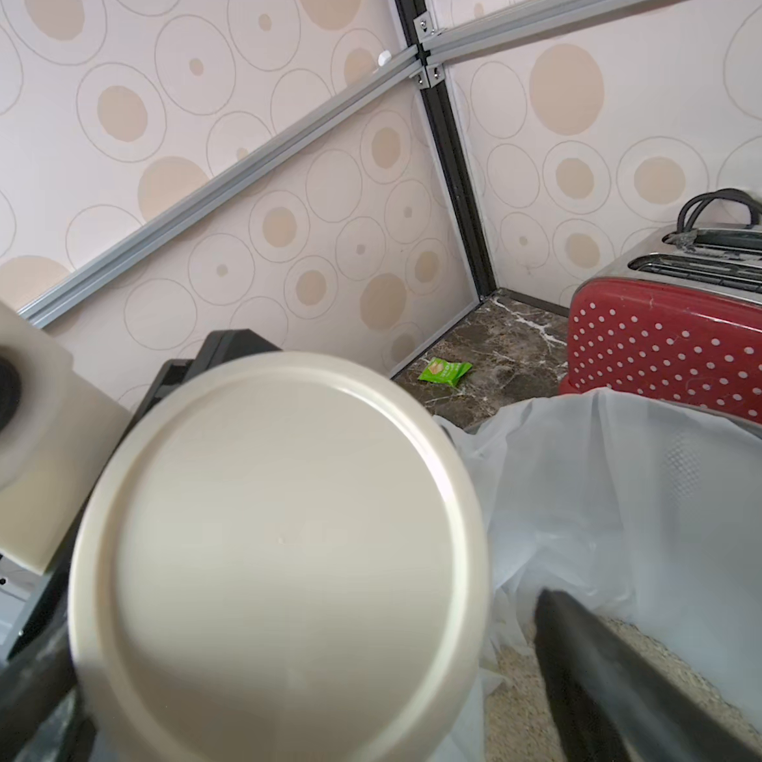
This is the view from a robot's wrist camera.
The straight-line distance between the gripper tips and the beige lid at pixel (281, 573) is 2.3 centimeters.
